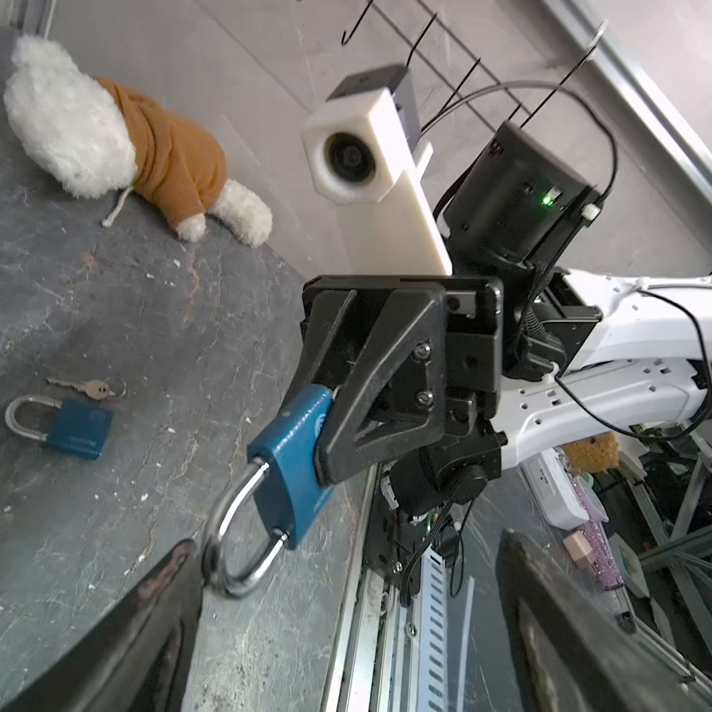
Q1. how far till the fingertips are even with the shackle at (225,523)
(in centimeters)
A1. 1.0 centimetres

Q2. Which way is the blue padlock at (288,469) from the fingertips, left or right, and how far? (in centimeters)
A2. 1.8 centimetres left

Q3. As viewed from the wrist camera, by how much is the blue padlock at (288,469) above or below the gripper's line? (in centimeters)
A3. 0.3 centimetres up

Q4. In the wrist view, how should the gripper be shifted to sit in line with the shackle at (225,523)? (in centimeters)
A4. 3.2 centimetres left and 0.3 centimetres up

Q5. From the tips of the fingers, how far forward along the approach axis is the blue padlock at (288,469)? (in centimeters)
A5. 2.7 centimetres

